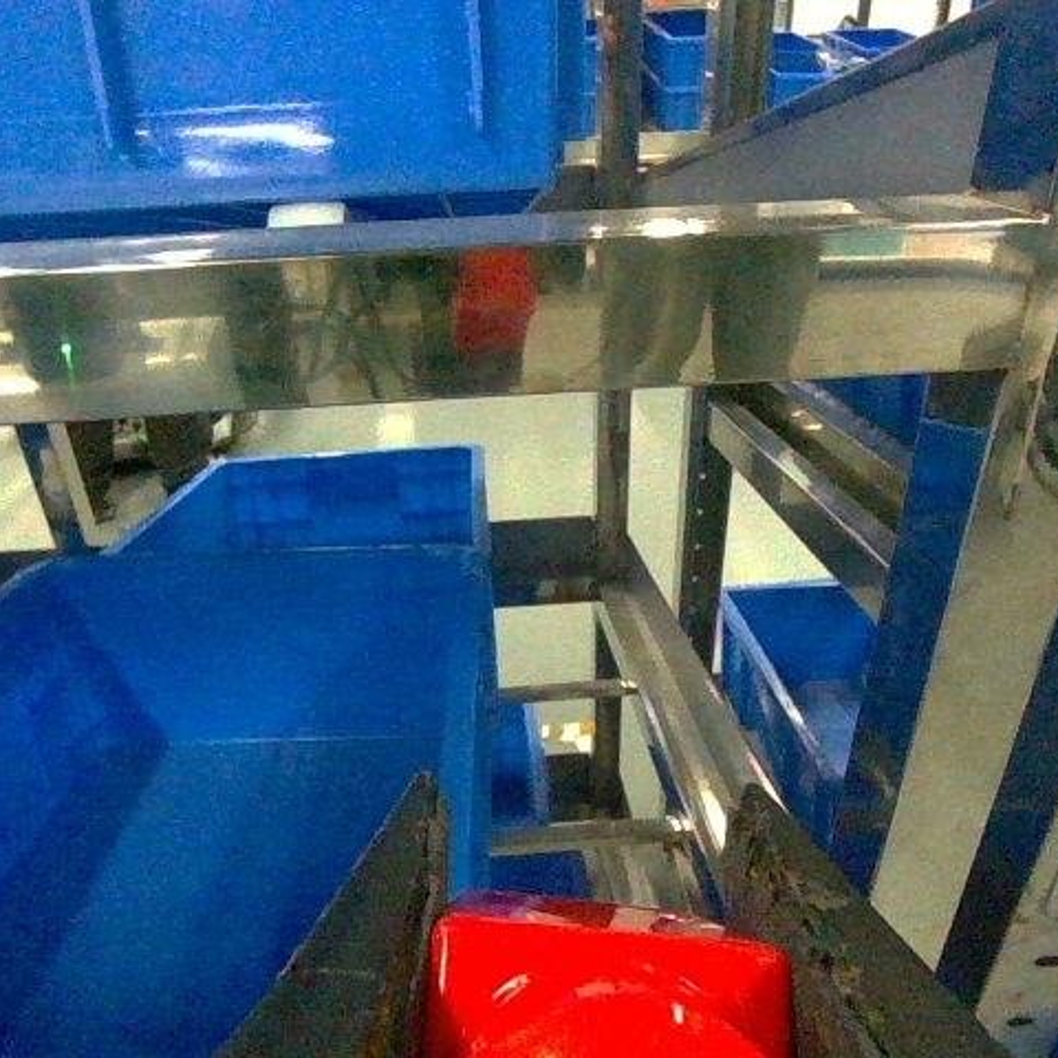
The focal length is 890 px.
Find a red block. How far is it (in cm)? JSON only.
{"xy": [594, 1001], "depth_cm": 7.0}
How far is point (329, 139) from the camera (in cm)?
24.3
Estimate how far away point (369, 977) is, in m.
0.07
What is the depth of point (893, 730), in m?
0.30
